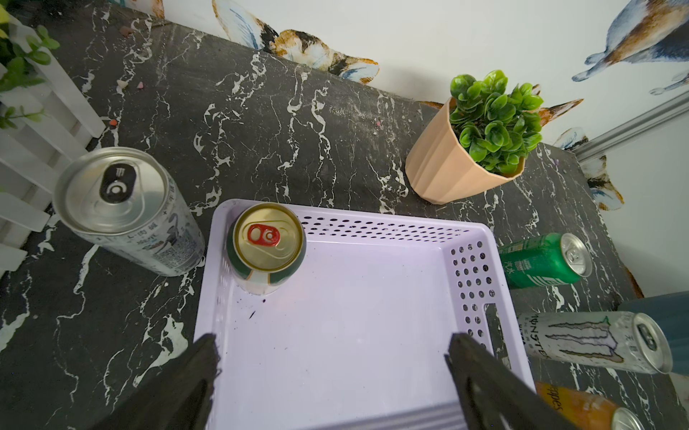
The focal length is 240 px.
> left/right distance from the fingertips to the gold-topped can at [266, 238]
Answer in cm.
left 5.6 cm
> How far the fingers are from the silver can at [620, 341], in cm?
36.0 cm
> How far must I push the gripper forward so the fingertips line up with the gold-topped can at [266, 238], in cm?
9.9 cm
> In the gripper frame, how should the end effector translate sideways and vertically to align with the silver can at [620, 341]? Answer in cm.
right 30.8 cm; down 14.9 cm
